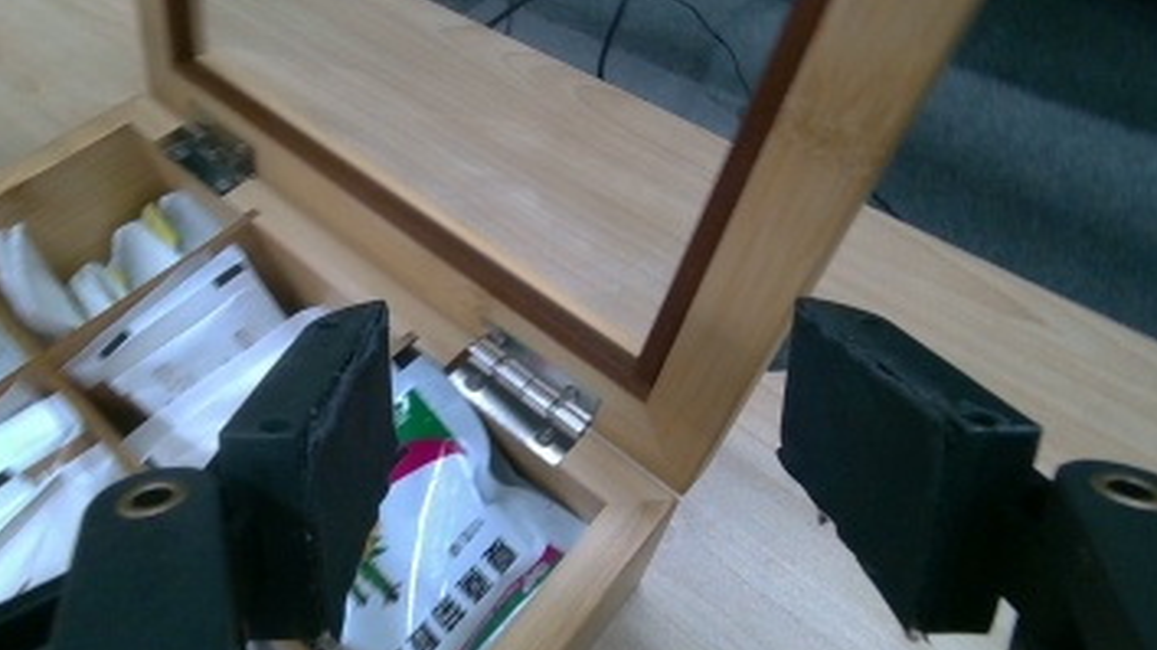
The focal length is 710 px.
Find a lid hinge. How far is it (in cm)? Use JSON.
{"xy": [511, 387], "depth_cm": 18.2}
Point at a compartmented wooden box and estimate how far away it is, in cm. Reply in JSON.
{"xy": [475, 191], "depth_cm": 32.4}
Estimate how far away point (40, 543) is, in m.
0.175
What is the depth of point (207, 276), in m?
0.208
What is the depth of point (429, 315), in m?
0.193
